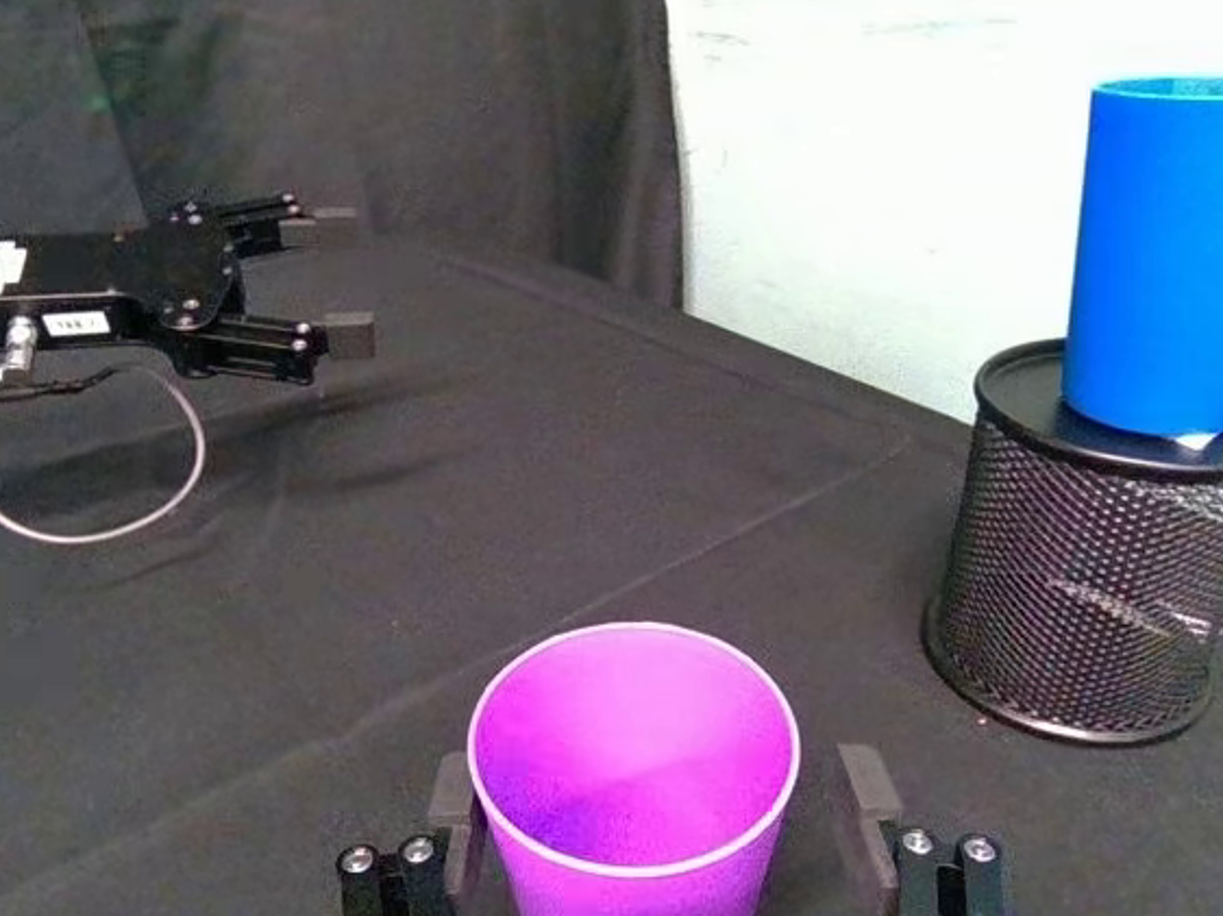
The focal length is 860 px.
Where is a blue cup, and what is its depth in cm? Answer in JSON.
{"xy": [1187, 236], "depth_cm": 19.5}
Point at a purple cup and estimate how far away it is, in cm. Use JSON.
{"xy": [634, 747], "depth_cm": 20.9}
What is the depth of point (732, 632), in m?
0.31
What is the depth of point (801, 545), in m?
0.35
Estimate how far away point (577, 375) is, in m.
0.52
